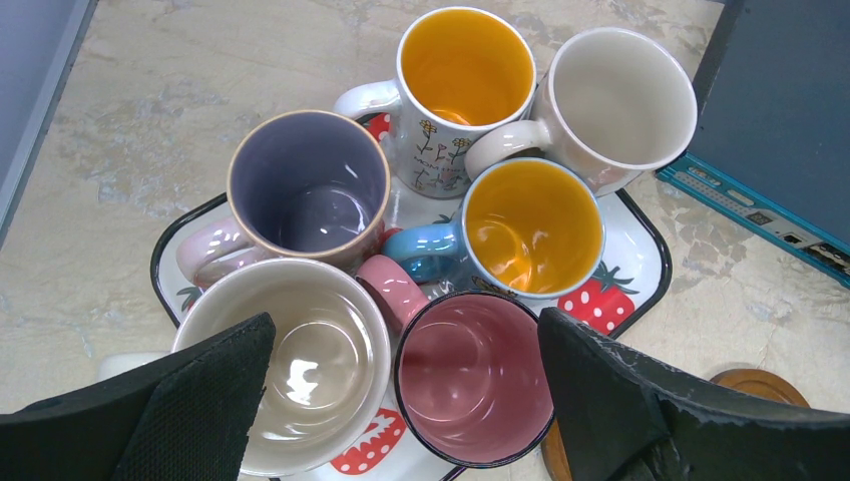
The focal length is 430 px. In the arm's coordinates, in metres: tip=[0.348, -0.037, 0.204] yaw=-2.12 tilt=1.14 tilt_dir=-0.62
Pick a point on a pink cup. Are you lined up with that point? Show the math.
Pink cup: at (473, 400)
Spot straight below the gripper: (395, 336)
Error right in the image ~ 0.062 m
Error up in the image ~ -0.035 m
Image right, in the arm's axes = (cos(yaw), sin(yaw)) = (cos(-2.12), sin(-2.12)) = (-0.522, -0.853)
Image up, in the arm's axes = (-sin(yaw), cos(yaw)) = (0.853, -0.522)
Move = error right * image right + error up * image up = 0.062 * (-0.522, -0.853) + (-0.035) * (0.853, -0.522) = (-0.062, -0.035) m
Goal = tip + move = (0.348, -0.037) + (-0.062, -0.035) = (0.286, -0.072) m
Length of the move = sqrt((-0.062)**2 + (-0.035)**2) = 0.071 m
Lined up (within 0.02 m)? 0.071 >= 0.02, so no
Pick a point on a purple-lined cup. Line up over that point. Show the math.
Purple-lined cup: at (308, 174)
Spot straight below the gripper: (395, 336)
Error right in the image ~ -0.060 m
Error up in the image ~ 0.117 m
Image right, in the arm's axes = (cos(yaw), sin(yaw)) = (cos(-2.12), sin(-2.12)) = (-0.522, -0.853)
Image up, in the arm's axes = (-sin(yaw), cos(yaw)) = (0.853, -0.522)
Move = error right * image right + error up * image up = -0.060 * (-0.522, -0.853) + 0.117 * (0.853, -0.522) = (0.131, -0.010) m
Goal = tip + move = (0.348, -0.037) + (0.131, -0.010) = (0.479, -0.047) m
Length of the move = sqrt(0.131**2 + (-0.010)**2) = 0.131 m
Lined up to begin with (within 0.02 m)? 0.131 >= 0.02, so no
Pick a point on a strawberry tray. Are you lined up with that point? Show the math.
Strawberry tray: at (626, 286)
Spot straight below the gripper: (395, 336)
Error right in the image ~ 0.203 m
Error up in the image ~ 0.055 m
Image right, in the arm's axes = (cos(yaw), sin(yaw)) = (cos(-2.12), sin(-2.12)) = (-0.522, -0.853)
Image up, in the arm's axes = (-sin(yaw), cos(yaw)) = (0.853, -0.522)
Move = error right * image right + error up * image up = 0.203 * (-0.522, -0.853) + 0.055 * (0.853, -0.522) = (-0.059, -0.202) m
Goal = tip + move = (0.348, -0.037) + (-0.059, -0.202) = (0.289, -0.239) m
Length of the move = sqrt((-0.059)**2 + (-0.202)**2) = 0.210 m
Lined up (within 0.02 m)? 0.210 >= 0.02, so no
